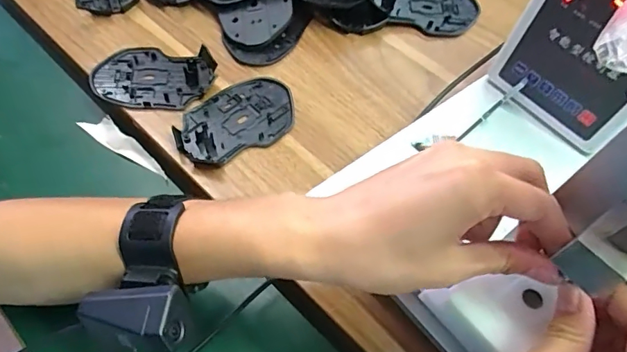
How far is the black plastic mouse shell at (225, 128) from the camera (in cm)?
41.4
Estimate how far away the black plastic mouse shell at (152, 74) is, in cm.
43.8
